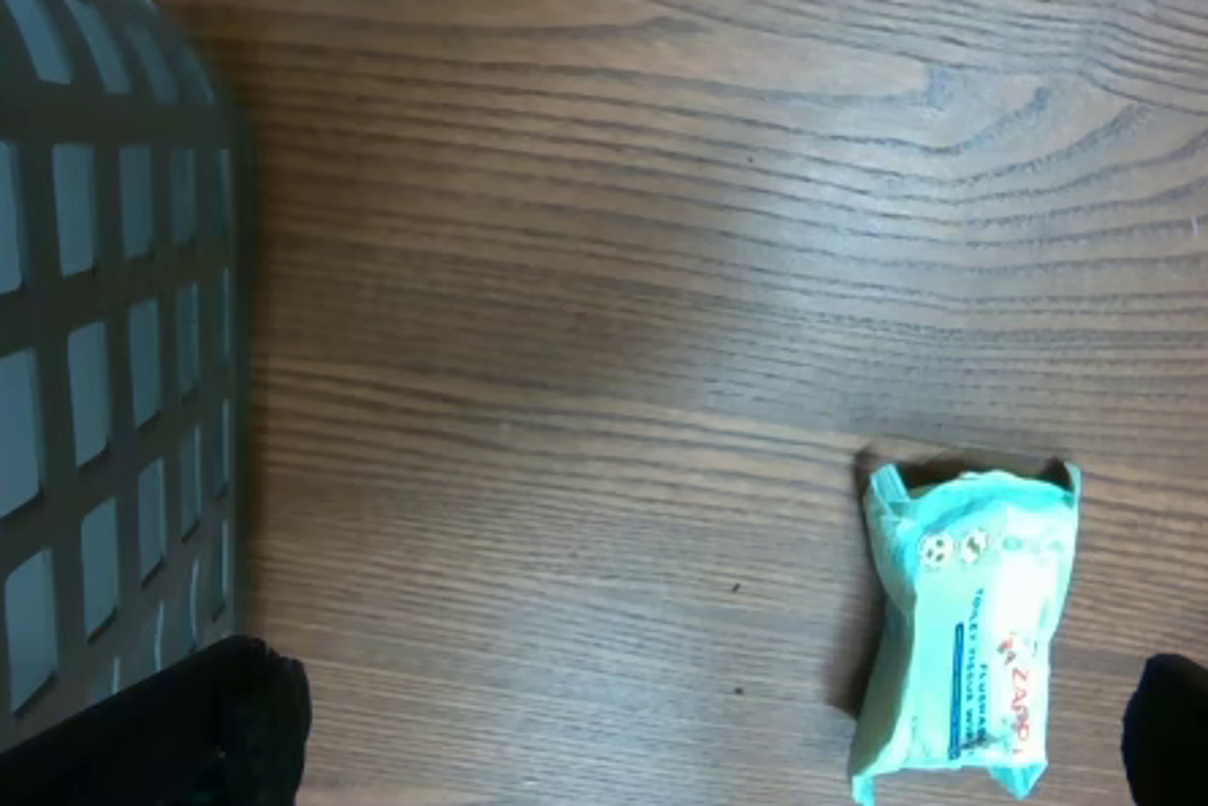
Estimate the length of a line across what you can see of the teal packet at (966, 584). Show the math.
Actual size ≈ 10.1 cm
Edges: (957, 765), (973, 473)
Size in the image = sqrt((973 - 957)^2 + (765 - 473)^2) = 292 px
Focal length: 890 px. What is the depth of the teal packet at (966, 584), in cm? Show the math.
Distance = focal length * actual size / size in the image = 890 * 10.1 / 292 = 30.8 cm
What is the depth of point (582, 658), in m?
0.320
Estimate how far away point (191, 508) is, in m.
0.239
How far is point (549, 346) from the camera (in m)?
0.289
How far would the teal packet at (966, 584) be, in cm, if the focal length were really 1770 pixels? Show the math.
Distance = focal length * actual size / size in the image = 1770 * 10.1 / 292 = 61.2 cm
